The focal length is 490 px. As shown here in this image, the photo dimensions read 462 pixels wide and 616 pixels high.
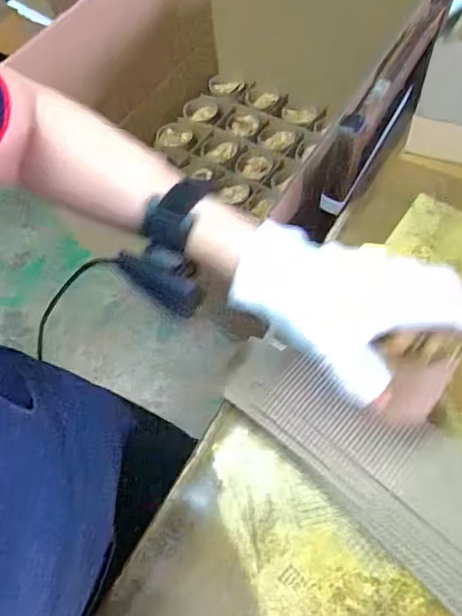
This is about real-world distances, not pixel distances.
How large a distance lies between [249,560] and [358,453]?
13.4cm

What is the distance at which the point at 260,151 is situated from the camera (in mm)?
1086

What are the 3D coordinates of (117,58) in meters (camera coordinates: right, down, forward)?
(-0.280, -0.620, 1.191)

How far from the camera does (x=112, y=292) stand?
1.548 meters

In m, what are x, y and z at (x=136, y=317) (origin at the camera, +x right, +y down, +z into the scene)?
(-0.287, 0.023, 1.510)

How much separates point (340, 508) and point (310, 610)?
8.4 centimetres

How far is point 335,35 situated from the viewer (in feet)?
3.260

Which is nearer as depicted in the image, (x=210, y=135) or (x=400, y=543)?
(x=400, y=543)

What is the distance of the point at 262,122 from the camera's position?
115.3 centimetres

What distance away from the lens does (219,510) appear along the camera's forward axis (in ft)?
1.504

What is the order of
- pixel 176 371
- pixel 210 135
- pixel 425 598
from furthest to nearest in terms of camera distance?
pixel 176 371, pixel 210 135, pixel 425 598

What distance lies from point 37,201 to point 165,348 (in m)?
0.672

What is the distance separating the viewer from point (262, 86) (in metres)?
1.189

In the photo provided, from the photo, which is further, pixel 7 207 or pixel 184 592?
pixel 7 207

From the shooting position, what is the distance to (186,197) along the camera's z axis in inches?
13.37

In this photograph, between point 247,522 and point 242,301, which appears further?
point 247,522

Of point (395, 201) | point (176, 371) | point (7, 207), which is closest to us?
point (395, 201)

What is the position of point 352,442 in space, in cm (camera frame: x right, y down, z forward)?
(10.5, 11.4, 42.3)

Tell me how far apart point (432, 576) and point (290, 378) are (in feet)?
0.623

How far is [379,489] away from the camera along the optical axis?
1.350ft

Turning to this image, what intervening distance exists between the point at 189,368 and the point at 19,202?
2.575ft

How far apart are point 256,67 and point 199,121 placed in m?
0.192

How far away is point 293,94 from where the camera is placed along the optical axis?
3.872 feet
